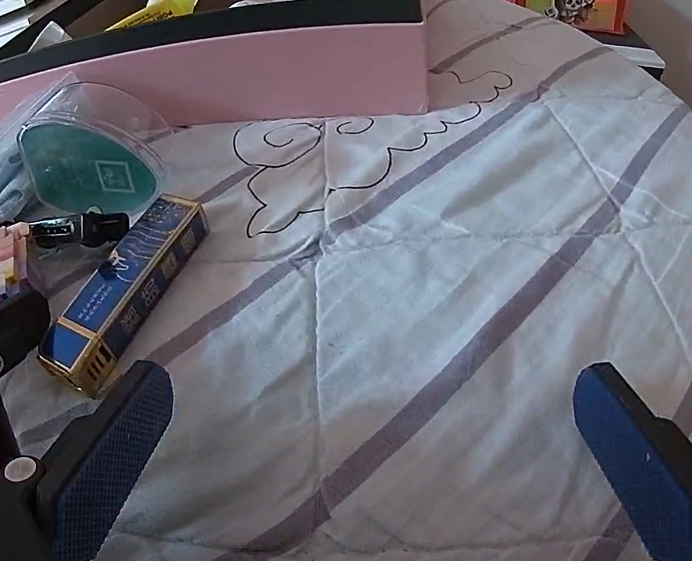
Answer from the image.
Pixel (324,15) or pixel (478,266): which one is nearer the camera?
pixel (478,266)
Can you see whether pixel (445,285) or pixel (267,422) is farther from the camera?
pixel (445,285)
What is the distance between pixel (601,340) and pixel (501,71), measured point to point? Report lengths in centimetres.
roughly 17.3 cm
